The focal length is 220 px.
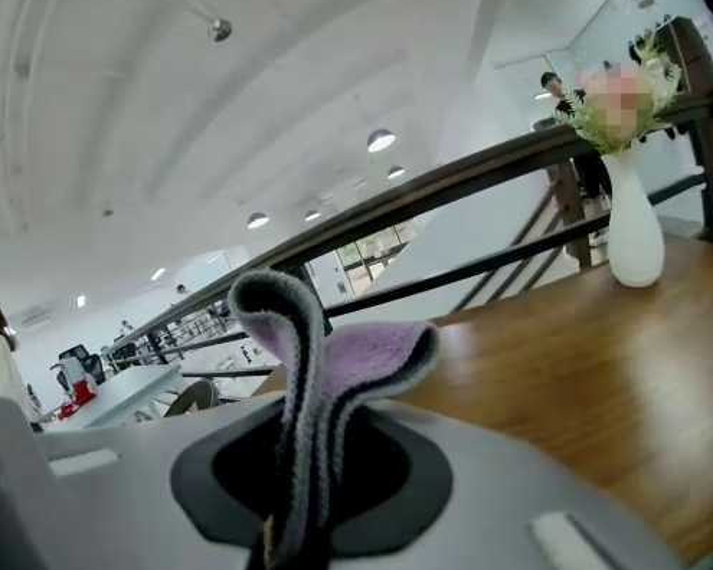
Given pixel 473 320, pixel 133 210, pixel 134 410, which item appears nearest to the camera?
pixel 473 320

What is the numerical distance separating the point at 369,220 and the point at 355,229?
0.155 ft

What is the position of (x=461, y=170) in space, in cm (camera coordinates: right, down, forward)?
(25.6, -26.8, 47.8)

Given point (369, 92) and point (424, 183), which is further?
point (369, 92)

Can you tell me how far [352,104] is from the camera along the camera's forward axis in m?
4.007

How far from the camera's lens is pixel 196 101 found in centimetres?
228.4

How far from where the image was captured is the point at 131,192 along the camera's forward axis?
9.524ft

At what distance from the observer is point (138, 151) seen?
7.552 ft

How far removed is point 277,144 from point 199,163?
1.871 m

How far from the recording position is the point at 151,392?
65.6cm

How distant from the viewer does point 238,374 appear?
3.313 ft

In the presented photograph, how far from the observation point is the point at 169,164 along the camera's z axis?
311.3cm

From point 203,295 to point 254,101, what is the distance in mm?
4173

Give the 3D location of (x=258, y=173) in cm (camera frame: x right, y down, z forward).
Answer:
(-255.6, -306.7, 516.5)

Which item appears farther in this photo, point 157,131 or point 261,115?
point 261,115

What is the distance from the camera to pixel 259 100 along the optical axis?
118.72 inches

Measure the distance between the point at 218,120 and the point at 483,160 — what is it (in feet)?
15.038

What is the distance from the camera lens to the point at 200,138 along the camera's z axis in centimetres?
309.0

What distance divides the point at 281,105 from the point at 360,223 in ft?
15.119

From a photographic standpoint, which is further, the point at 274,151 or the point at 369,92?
the point at 274,151

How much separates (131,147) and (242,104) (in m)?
2.091

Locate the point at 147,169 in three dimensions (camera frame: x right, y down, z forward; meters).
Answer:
(-3.928, -2.333, 2.782)

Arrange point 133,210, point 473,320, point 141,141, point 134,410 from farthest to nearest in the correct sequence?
point 133,210, point 141,141, point 134,410, point 473,320
